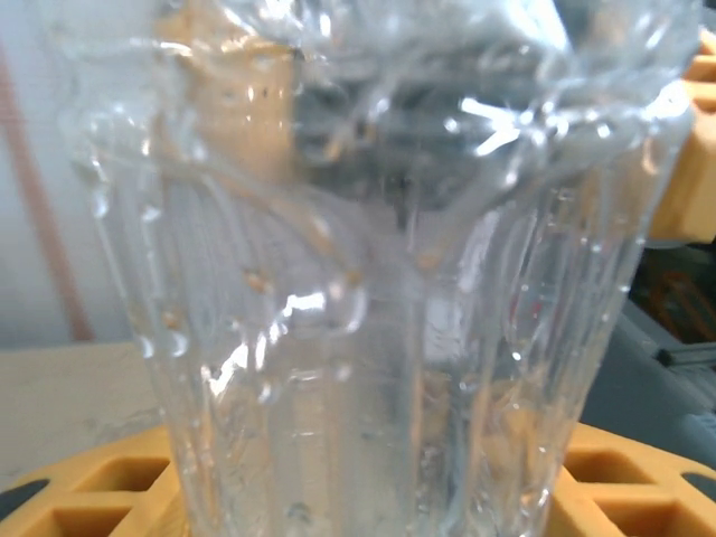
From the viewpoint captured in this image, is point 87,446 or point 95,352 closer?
point 87,446

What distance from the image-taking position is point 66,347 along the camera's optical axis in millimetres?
689

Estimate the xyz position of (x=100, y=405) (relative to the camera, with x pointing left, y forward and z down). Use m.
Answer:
(0.353, 0.601, 0.195)

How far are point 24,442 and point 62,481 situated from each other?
0.640 metres

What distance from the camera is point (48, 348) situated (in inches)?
27.17

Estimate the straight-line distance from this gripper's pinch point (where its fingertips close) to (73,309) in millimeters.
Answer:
801

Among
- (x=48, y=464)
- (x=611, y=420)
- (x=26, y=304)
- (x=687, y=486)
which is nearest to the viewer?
(x=687, y=486)

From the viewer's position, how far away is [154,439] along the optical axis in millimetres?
74

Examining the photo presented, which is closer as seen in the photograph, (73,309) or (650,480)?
(650,480)

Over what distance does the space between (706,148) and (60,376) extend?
77.4 cm

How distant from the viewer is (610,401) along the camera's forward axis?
655 millimetres

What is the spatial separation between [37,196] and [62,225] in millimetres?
52

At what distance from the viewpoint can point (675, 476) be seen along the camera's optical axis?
6.1 centimetres

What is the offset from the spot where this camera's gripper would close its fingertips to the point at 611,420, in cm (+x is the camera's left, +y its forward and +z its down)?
(-37.2, 53.0, 18.9)

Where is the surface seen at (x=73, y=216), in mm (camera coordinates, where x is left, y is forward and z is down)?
(425, 656, -75)

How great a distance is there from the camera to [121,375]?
0.649m

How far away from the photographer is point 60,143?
60.0cm

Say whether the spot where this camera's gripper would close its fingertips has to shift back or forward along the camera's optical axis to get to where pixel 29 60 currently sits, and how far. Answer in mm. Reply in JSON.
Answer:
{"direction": "forward", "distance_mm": 450}

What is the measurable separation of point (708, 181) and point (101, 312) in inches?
33.31

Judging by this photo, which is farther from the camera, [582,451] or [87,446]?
[87,446]

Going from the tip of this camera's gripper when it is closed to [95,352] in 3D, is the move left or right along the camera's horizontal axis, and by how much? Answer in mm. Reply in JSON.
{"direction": "left", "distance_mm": 408}

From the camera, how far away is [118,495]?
60 mm

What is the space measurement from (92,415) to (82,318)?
0.746 feet

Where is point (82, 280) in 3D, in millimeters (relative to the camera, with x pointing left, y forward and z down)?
(446, 712, 24)

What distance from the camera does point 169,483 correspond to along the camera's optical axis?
66 mm

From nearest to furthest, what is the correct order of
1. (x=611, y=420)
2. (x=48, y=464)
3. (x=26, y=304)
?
1. (x=48, y=464)
2. (x=611, y=420)
3. (x=26, y=304)

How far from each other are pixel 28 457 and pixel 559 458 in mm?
663
